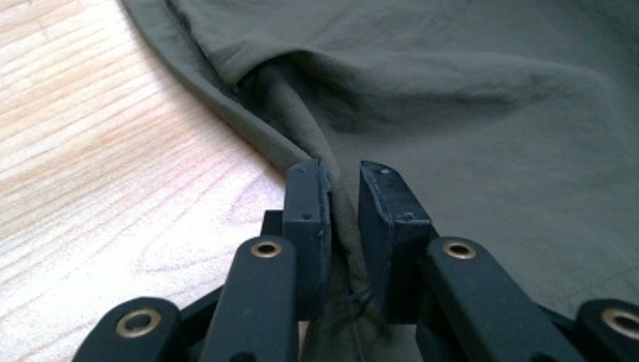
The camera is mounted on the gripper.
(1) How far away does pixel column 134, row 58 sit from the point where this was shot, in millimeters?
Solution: 133 mm
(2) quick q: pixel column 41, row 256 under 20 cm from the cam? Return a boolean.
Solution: True
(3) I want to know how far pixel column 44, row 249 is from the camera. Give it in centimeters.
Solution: 10.2 cm
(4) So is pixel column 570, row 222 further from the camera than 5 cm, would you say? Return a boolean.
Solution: True
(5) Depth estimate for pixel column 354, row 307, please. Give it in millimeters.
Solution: 90 mm
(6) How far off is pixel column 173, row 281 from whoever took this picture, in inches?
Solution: 4.1 in
